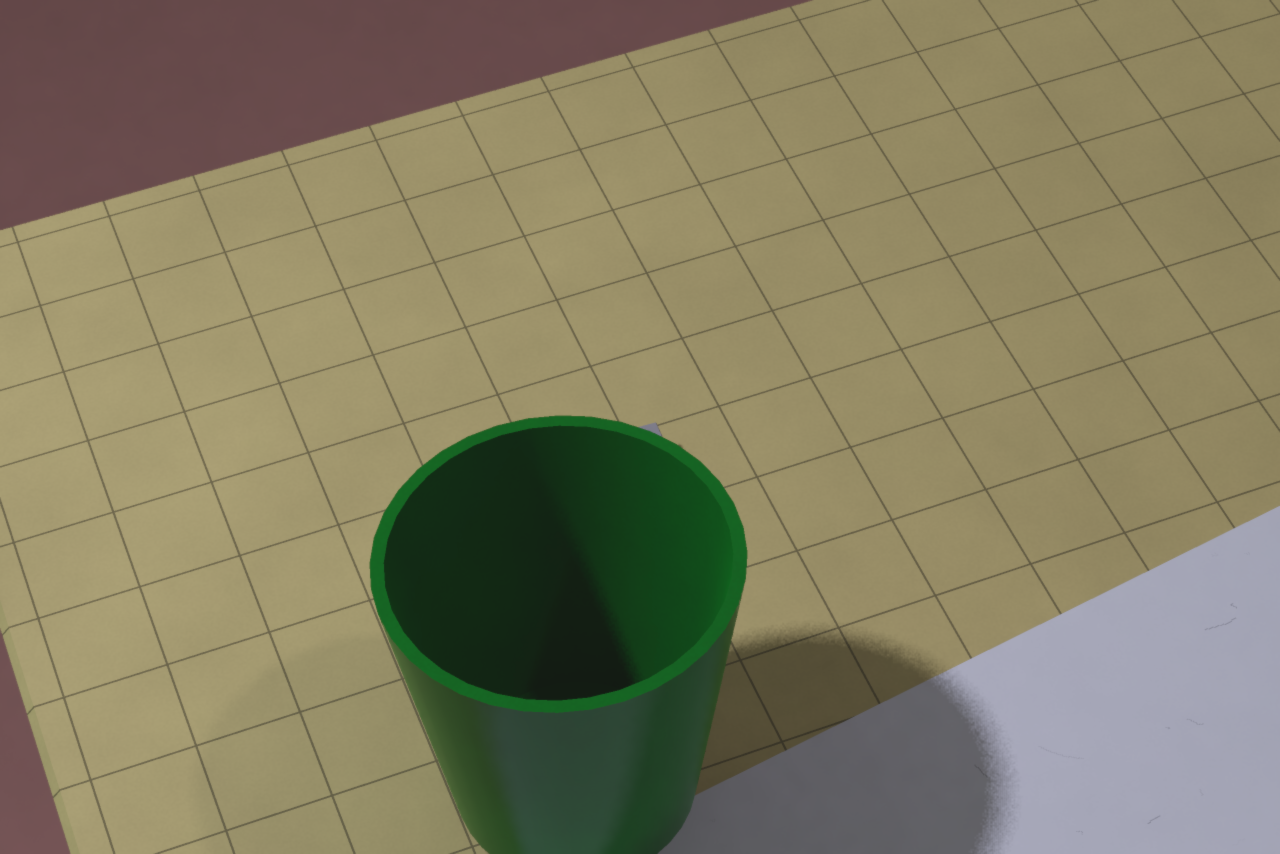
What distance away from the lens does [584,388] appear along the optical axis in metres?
0.784

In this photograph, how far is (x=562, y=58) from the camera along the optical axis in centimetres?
196.7

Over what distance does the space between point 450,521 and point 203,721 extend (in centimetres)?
9.2

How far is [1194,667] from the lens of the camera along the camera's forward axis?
2.360ft

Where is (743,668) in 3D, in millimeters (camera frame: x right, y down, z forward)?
(25, 57, 724)

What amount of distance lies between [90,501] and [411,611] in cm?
13.7

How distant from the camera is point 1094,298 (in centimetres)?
79.9

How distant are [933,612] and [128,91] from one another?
4.311ft

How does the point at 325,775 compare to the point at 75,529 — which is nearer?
the point at 325,775

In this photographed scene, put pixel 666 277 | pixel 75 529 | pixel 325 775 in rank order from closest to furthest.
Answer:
pixel 325 775
pixel 75 529
pixel 666 277

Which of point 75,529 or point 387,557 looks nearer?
point 387,557

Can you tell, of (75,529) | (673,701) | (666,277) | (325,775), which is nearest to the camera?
(673,701)

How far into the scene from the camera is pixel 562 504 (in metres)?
0.680

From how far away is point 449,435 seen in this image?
2.542 feet

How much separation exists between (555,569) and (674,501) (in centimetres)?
4.1

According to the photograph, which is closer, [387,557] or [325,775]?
[387,557]

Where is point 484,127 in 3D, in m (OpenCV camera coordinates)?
(-0.043, -0.083, 0.848)

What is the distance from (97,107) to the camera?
76.76 inches

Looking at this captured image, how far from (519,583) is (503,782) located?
60 mm

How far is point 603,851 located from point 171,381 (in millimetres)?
193

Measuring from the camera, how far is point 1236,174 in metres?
0.828

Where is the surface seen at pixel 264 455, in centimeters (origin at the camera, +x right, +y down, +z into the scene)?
(-9.5, 0.7, 77.2)

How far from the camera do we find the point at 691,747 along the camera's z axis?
0.659m
